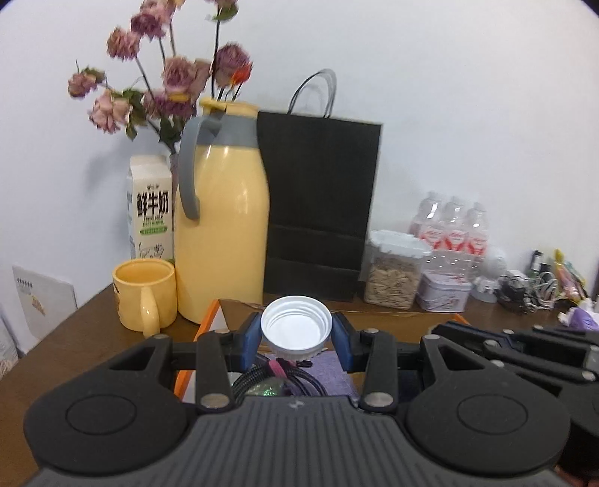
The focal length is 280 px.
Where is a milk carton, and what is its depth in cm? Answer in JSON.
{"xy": [148, 178], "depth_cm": 40.6}
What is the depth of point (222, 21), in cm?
26.2
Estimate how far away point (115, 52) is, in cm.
31.5
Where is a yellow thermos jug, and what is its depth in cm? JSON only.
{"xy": [221, 205], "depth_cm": 33.7}
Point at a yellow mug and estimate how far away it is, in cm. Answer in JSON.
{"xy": [144, 286], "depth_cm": 31.4}
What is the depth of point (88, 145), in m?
0.550
